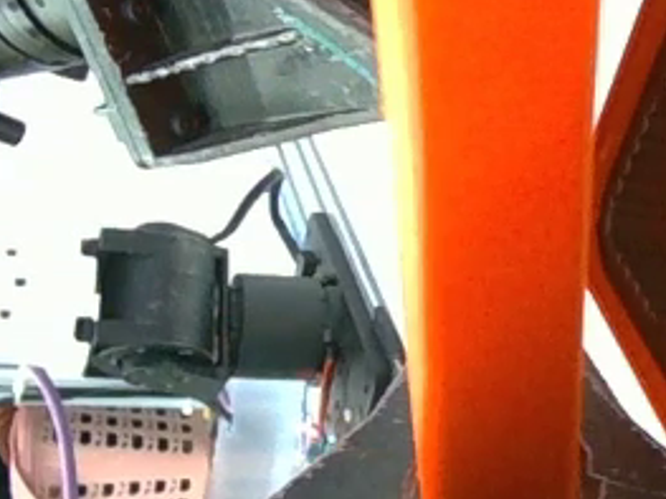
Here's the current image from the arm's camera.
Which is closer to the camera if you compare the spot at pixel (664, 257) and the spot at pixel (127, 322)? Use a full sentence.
Between the spot at pixel (664, 257) and the spot at pixel (127, 322), the one more in the foreground is the spot at pixel (664, 257).

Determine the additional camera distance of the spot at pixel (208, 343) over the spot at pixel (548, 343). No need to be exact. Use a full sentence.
Relative to the spot at pixel (548, 343), the spot at pixel (208, 343) is further back by 57 centimeters.

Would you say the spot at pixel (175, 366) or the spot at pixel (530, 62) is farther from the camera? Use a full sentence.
As for the spot at pixel (175, 366) and the spot at pixel (530, 62), the farther away is the spot at pixel (175, 366).

